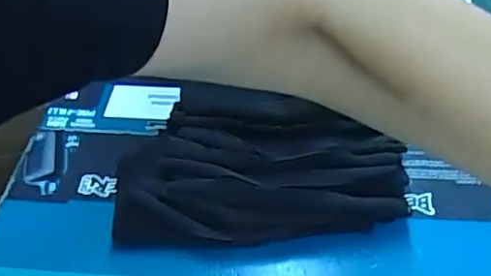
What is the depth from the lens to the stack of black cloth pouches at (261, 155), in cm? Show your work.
Edges: (117, 179), (409, 179)
Real size across the line of sight ~ 21.6 cm
Size in pixels = 409 - 117 = 292 px
Focal length ~ 600 px
Distance = focal length * real size / size in pixels = 600 * 21.6 / 292 = 44.4 cm
